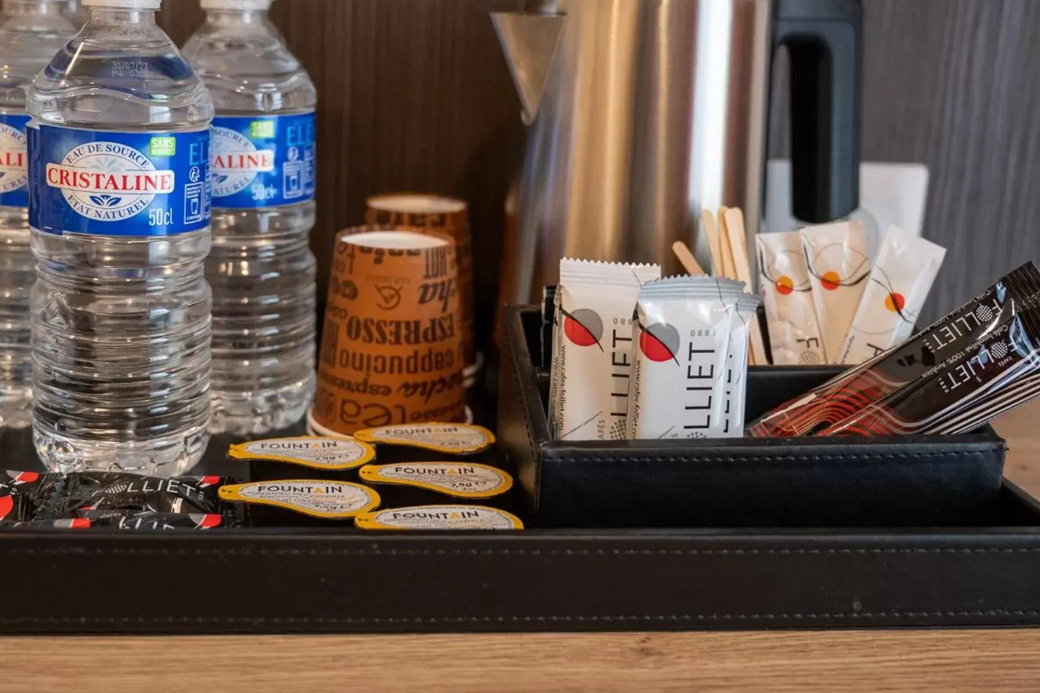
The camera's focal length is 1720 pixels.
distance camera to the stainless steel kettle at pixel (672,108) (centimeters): 78
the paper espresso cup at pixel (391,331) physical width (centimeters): 6
